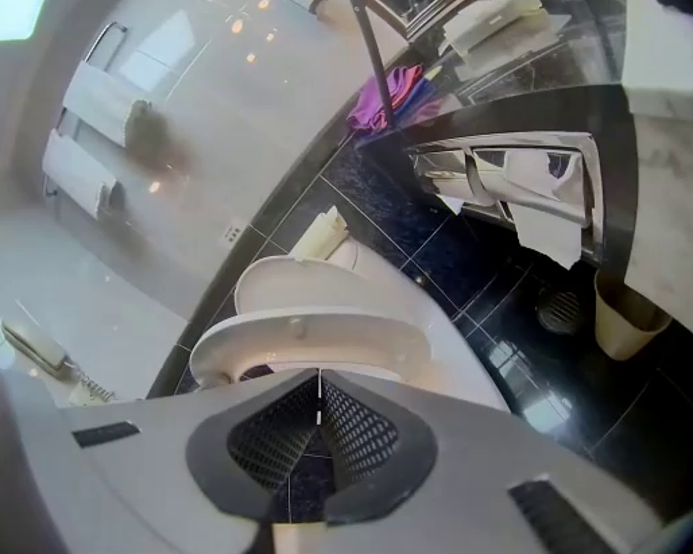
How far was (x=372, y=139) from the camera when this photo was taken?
382 millimetres

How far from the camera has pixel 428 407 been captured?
6.9 centimetres

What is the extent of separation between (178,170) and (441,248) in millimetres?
852

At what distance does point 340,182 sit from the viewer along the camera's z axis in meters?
0.52

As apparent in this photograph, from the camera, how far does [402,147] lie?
12.93 inches

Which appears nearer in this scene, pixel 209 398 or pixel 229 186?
pixel 209 398

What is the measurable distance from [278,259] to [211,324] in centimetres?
48.7

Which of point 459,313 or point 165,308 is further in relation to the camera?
point 459,313

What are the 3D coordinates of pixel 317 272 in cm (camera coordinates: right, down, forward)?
(-5.7, -0.8, 40.2)

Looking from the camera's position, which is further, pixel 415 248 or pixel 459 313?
pixel 459 313

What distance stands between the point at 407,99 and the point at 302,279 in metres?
0.42

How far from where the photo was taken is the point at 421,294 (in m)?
0.56

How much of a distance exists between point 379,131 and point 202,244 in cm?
55.1

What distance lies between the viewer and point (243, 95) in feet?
1.16

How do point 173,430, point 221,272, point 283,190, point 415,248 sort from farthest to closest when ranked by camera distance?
point 415,248 → point 221,272 → point 283,190 → point 173,430

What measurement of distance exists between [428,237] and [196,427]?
713 mm

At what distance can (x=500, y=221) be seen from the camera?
0.30 metres

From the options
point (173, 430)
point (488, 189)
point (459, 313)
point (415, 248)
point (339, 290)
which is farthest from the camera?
point (459, 313)

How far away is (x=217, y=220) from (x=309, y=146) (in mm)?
323

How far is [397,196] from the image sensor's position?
57.0 cm

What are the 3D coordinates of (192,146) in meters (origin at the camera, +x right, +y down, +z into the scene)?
(-0.390, -0.339, 0.376)

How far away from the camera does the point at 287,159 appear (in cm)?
46.0

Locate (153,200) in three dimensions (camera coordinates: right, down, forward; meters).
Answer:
(-0.545, -0.217, 0.405)
